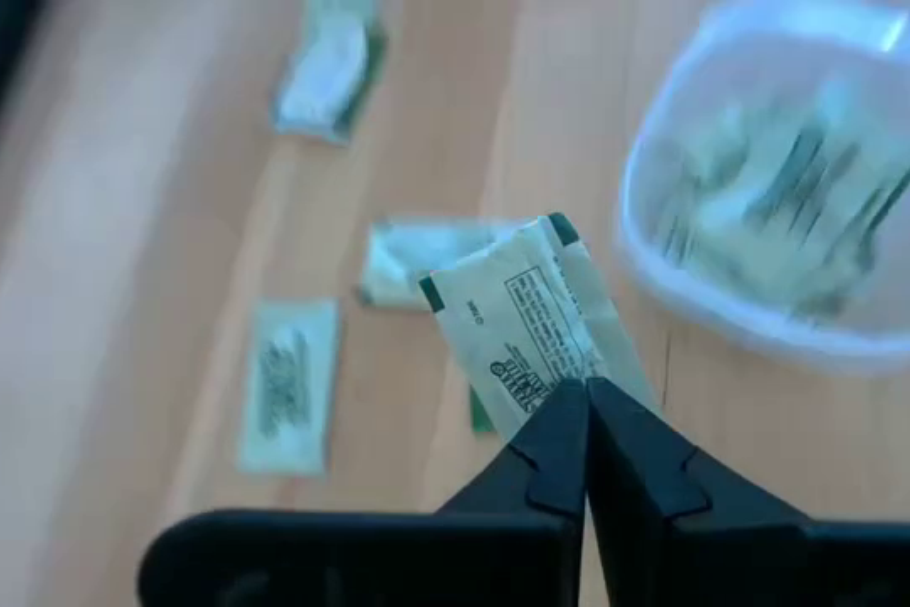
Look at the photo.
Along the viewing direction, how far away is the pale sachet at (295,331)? 20.3cm
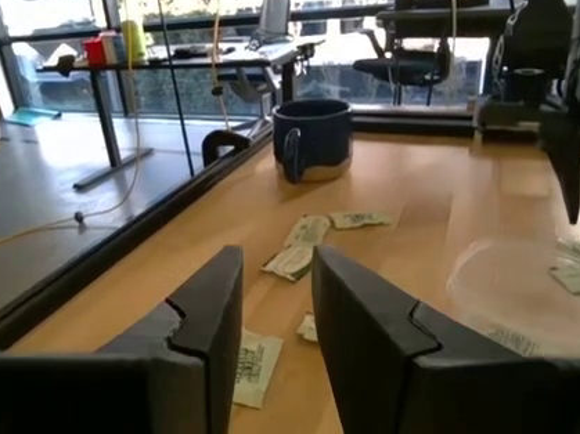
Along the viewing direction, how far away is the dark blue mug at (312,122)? 55.2cm
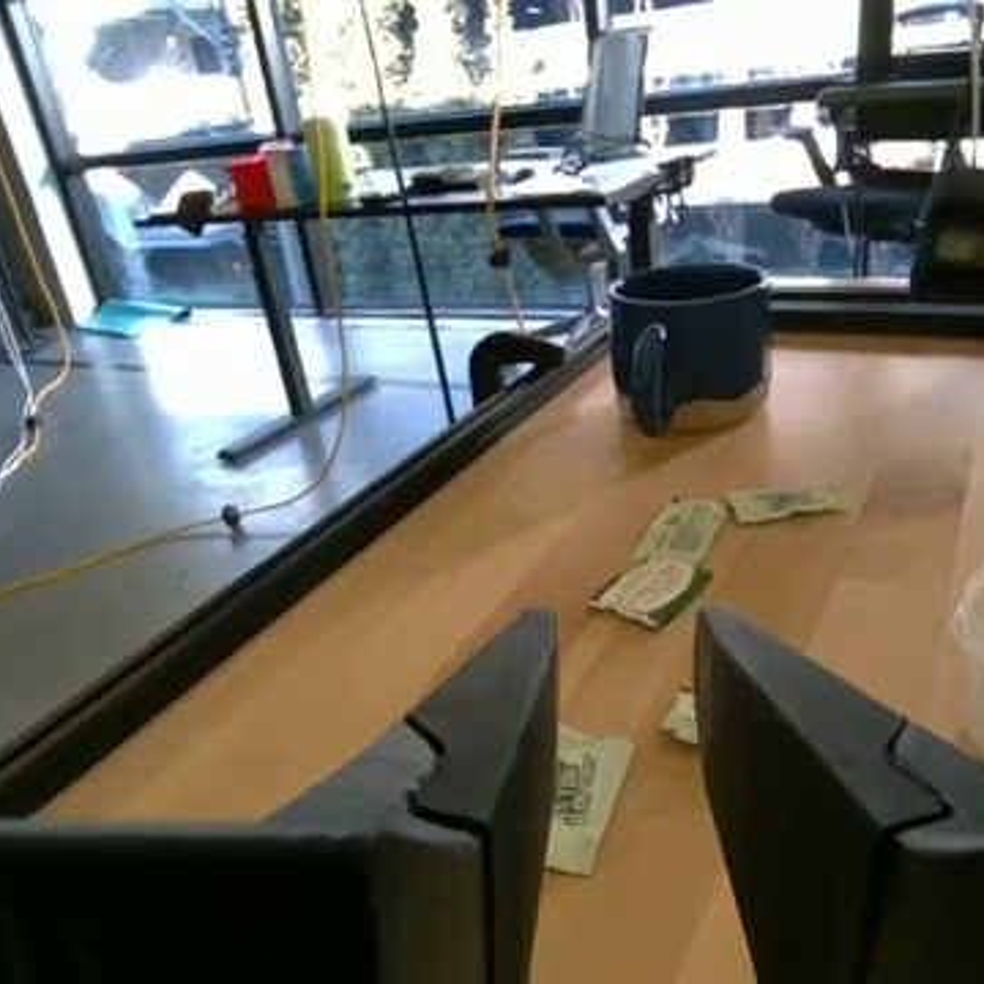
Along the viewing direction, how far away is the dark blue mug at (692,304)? 53.4cm
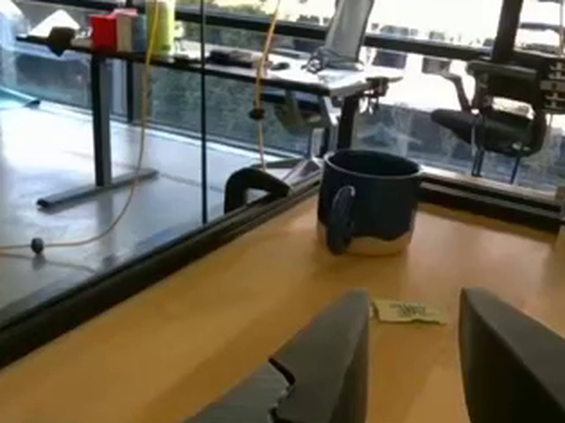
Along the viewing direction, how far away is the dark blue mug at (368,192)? 56.5cm
